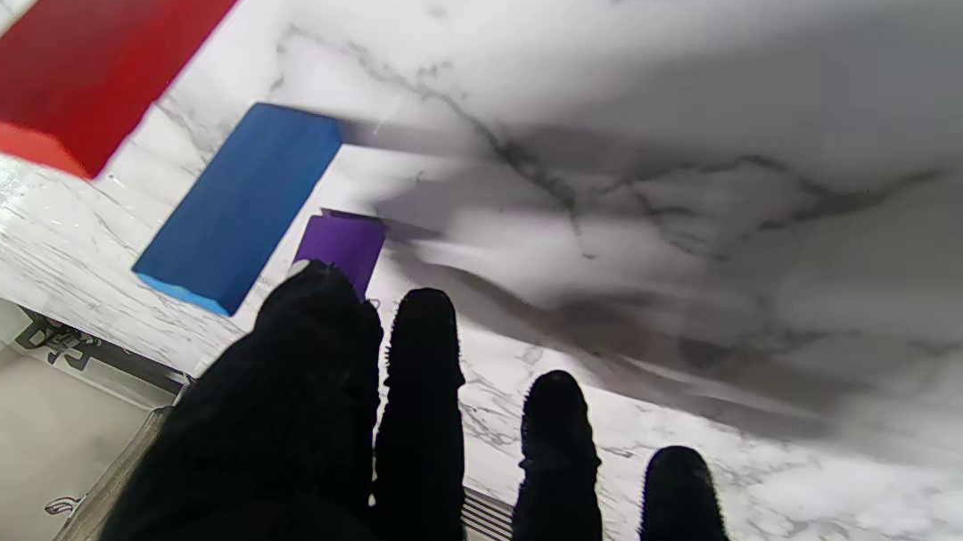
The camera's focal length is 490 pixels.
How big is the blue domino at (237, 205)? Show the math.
Physical size ≈ 4.3 cm
Edge pixels: (178, 298), (298, 111)
Apparent size = √((298 - 178)² + (298 - 111)²) = 222 px
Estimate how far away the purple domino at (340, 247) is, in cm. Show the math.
Physical size ≈ 1.9 cm
Edge pixels: (304, 235), (376, 260)
Apparent size = √((376 - 304)² + (260 - 235)²) = 76 px
Depth = focal length × physical size / apparent size = 490 × 1.9 / 76 = 12.2 cm
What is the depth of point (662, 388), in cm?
13.6
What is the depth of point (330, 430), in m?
0.074
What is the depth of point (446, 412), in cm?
10.2
